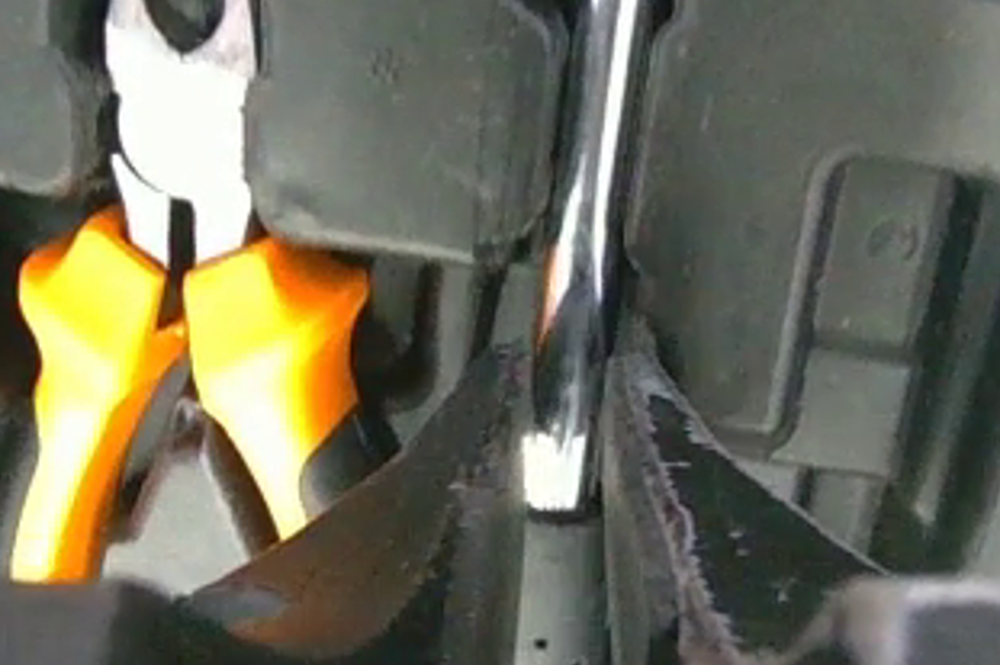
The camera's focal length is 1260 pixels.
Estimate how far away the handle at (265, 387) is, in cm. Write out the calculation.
Real size ≈ 1.7 cm
Edge pixels: (202, 394), (352, 379)
Apparent size = √((352 - 202)² + (394 - 379)²) = 151 px
Distance = focal length · real size / apparent size = 1260 · 1.7 / 151 = 14.2 cm
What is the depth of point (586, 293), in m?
0.139
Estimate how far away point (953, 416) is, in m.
0.137
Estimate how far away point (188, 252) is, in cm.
14.7
